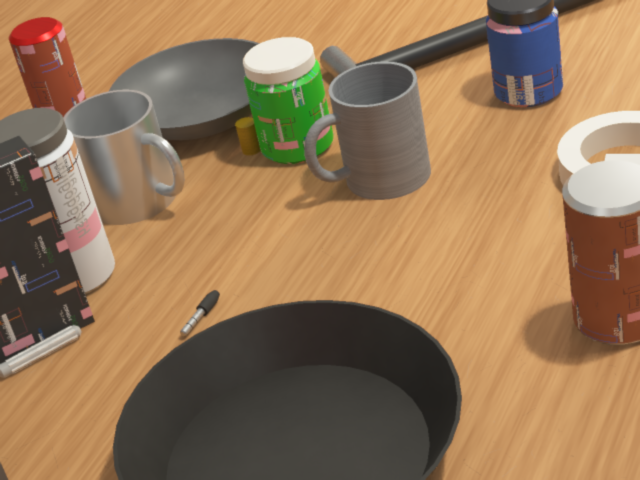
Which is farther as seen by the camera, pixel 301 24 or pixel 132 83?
pixel 301 24

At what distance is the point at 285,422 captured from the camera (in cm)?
94.5

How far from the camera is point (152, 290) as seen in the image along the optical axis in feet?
3.65

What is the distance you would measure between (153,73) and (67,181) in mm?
343

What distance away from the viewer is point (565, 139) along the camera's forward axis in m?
1.14

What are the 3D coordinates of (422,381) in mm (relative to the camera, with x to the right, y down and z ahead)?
(73, 100, 932)

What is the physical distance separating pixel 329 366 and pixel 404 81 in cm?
30.0

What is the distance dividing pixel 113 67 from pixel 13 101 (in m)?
0.12

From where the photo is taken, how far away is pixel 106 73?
1459mm

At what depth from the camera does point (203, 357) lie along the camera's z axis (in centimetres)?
97.8

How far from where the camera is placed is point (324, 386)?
969 mm

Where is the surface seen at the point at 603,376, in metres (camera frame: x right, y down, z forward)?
(0.200, 0.097, 0.931)

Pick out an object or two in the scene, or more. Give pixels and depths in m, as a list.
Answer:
- jar (286,98): 1.188 m
- mug (375,132): 1.120 m

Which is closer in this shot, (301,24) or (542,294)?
(542,294)

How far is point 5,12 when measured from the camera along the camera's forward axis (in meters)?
1.65

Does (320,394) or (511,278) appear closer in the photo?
(320,394)

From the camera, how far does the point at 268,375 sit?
0.99 metres

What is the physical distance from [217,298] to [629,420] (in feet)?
1.16
